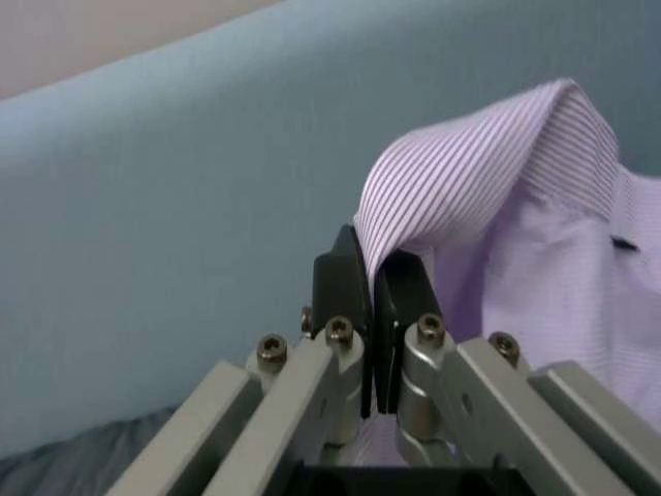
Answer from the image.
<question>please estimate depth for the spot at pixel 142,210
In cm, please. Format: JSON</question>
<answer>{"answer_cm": 44.2}</answer>
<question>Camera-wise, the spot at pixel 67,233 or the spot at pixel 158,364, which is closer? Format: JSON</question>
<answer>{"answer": "spot at pixel 67,233"}</answer>
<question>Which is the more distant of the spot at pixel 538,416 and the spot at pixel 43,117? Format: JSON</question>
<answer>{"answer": "spot at pixel 43,117"}</answer>
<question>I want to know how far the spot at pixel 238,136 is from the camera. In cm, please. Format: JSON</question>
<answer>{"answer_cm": 42.6}</answer>
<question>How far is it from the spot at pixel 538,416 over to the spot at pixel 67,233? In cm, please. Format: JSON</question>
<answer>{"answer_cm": 53.6}</answer>
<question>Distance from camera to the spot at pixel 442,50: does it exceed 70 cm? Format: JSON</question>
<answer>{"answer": false}</answer>
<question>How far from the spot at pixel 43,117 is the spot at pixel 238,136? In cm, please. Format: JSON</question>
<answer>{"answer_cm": 23.1}</answer>
